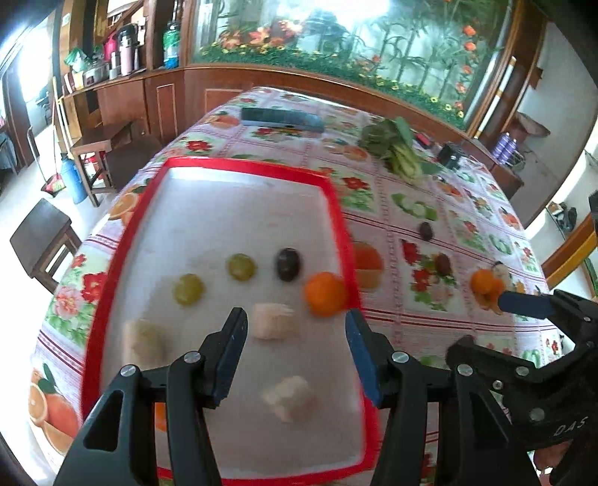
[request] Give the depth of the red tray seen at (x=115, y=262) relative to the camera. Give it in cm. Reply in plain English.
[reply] Measured from the camera, the red tray seen at (x=115, y=262) is 14.7 centimeters away.
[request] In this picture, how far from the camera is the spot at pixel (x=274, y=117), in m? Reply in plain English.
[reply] Relative to the camera, the spot at pixel (x=274, y=117) sits at a depth of 0.387 meters.
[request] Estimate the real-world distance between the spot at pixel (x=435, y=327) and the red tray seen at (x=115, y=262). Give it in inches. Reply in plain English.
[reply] The Euclidean distance from the spot at pixel (x=435, y=327) to the red tray seen at (x=115, y=262) measures 12.2 inches.
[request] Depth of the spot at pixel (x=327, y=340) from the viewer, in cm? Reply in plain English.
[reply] The spot at pixel (x=327, y=340) sits 17.6 centimeters from the camera.
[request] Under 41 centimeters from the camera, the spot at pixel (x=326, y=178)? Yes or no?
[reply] yes
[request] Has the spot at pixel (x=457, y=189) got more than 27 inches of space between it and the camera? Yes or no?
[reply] no
